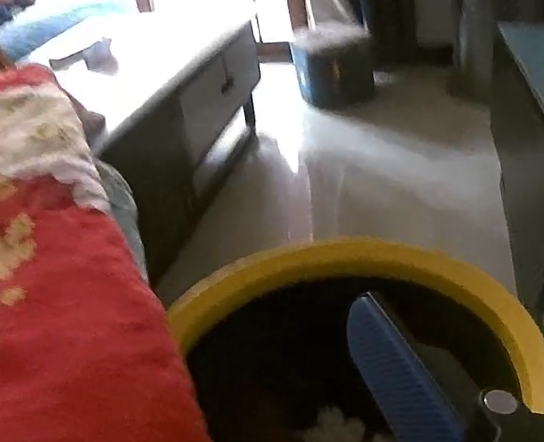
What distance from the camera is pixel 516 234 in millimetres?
955

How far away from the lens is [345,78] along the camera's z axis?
1.705 m

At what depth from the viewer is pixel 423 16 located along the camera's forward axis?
1.851 metres

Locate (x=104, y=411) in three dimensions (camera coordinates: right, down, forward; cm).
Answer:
(-7.3, 9.1, 20.8)

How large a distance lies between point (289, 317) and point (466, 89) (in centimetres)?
157.6

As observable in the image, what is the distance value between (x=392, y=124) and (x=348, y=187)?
1.304ft

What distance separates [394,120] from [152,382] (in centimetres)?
155.9

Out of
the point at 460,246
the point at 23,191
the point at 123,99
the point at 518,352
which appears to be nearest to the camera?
the point at 518,352

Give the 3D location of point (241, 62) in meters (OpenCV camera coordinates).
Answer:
(-0.085, -0.486, 1.459)

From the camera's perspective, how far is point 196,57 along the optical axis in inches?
45.71

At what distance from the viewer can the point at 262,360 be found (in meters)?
0.395

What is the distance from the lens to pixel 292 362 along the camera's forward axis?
40.7cm

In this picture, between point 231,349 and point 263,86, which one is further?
point 263,86

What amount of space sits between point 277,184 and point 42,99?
92.9 cm

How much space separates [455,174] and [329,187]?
1.237 feet

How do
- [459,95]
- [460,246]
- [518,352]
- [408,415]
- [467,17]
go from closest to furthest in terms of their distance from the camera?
[408,415], [518,352], [460,246], [467,17], [459,95]

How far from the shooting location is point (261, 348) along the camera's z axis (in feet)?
1.279

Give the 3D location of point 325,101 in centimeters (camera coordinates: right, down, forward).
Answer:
(20.6, -42.5, 175.0)

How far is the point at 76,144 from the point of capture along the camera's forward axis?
457mm

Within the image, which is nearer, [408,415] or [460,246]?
[408,415]

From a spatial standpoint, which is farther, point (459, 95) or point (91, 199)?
point (459, 95)

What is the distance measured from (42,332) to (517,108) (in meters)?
0.969

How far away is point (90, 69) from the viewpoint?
46.23 inches
